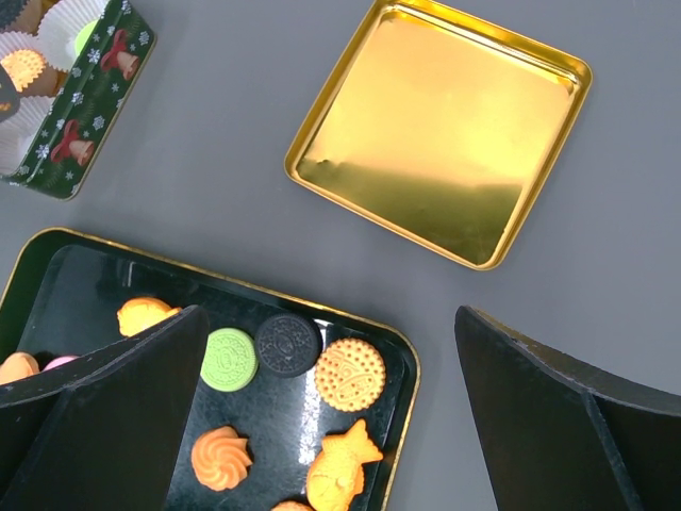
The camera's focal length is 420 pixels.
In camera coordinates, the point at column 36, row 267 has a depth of 32.7 cm.
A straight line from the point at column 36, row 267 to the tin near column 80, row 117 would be 12.3 cm long.
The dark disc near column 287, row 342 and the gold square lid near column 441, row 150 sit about 17.8 cm from each other.
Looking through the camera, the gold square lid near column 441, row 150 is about 31.0 cm away.
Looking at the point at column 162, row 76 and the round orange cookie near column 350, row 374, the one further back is the point at column 162, row 76.
